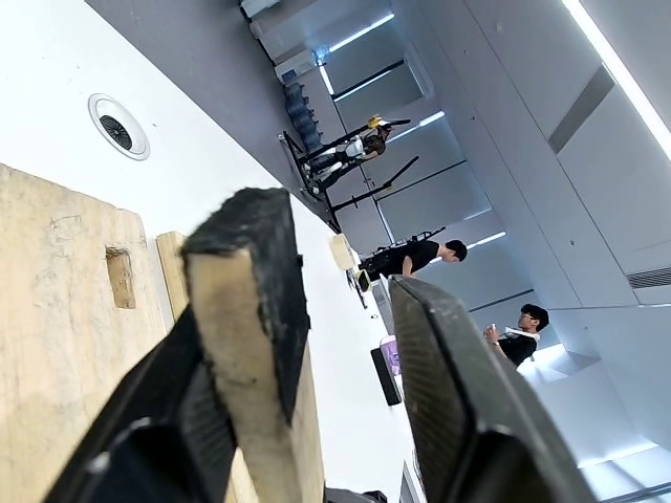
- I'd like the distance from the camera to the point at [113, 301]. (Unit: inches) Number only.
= 6.8
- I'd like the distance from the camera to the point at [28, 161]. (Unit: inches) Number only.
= 7.2
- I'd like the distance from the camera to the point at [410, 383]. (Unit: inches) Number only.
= 3.0
